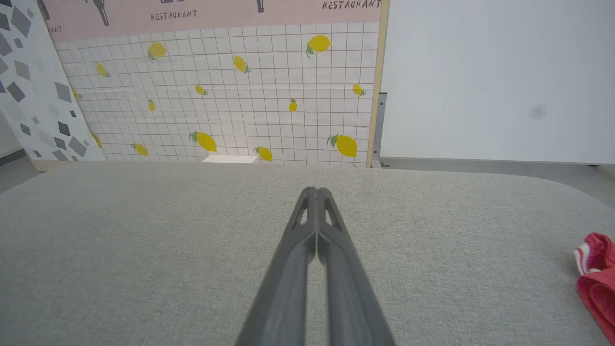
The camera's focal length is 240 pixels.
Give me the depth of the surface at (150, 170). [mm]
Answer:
I'd estimate 446 mm.
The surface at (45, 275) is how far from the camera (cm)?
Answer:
Close to 23 cm.
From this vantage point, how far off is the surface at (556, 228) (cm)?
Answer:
28 cm, roughly.
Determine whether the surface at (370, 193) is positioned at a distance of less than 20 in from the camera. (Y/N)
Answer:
Y
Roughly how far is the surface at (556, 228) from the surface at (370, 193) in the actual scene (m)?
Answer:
My estimate is 0.22 m.
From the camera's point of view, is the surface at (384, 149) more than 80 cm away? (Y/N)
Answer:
Y
